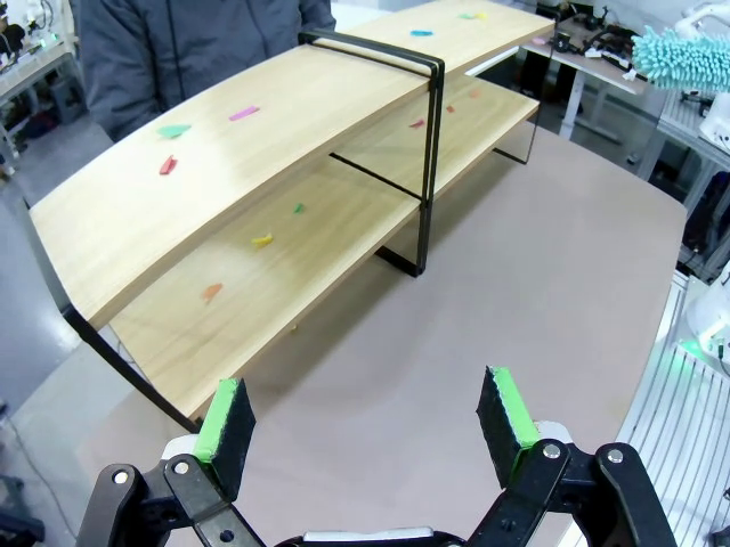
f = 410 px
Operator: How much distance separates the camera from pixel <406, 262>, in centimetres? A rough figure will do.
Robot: approx. 68 cm
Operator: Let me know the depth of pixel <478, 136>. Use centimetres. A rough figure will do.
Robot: approx. 64 cm
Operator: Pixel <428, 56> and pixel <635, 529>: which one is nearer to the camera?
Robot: pixel <635, 529>
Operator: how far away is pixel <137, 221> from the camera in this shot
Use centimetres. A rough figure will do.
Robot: approx. 29 cm
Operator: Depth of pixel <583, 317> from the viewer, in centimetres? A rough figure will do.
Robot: approx. 61 cm
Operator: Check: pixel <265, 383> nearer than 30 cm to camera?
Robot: no
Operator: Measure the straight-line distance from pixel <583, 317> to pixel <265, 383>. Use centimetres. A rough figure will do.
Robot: approx. 51 cm
